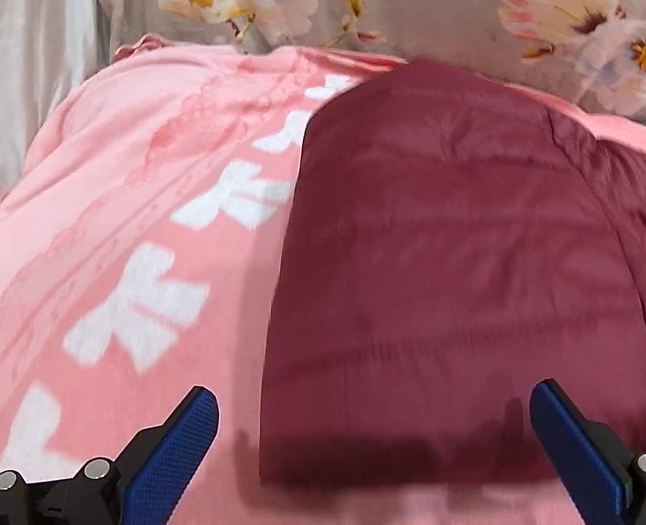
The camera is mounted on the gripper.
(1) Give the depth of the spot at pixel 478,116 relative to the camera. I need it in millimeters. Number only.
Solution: 219
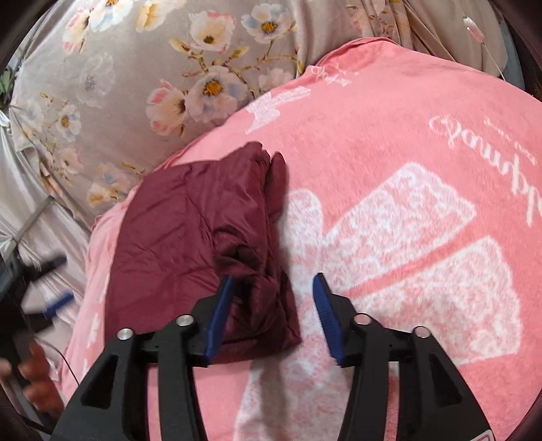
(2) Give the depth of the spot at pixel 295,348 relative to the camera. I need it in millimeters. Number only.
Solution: 130
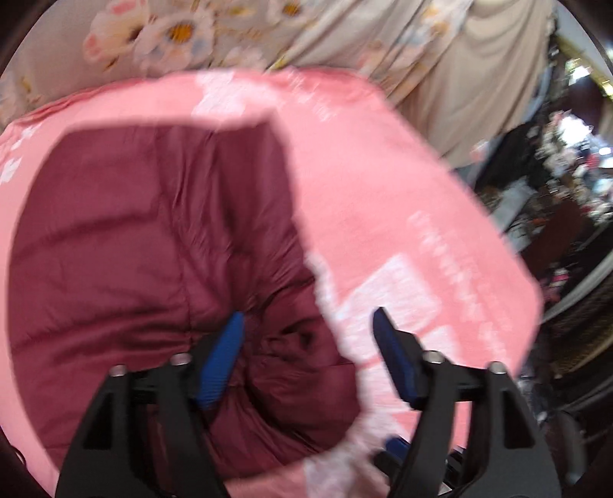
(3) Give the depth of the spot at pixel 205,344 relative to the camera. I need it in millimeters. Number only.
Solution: 78
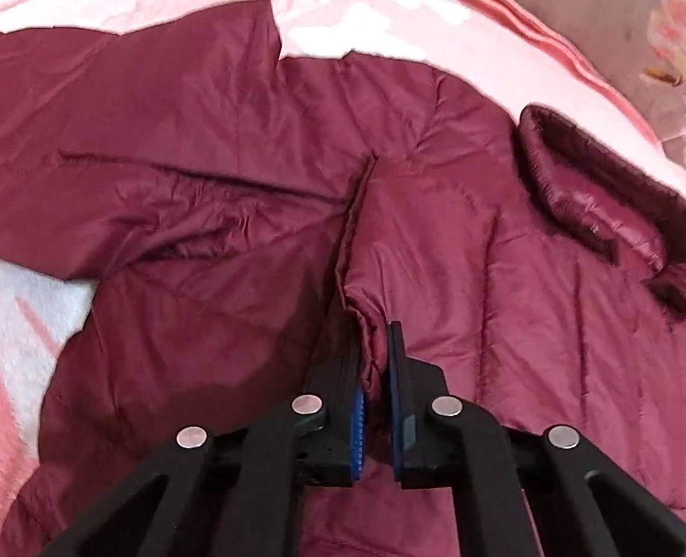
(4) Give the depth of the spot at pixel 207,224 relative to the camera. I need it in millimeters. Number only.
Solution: 136
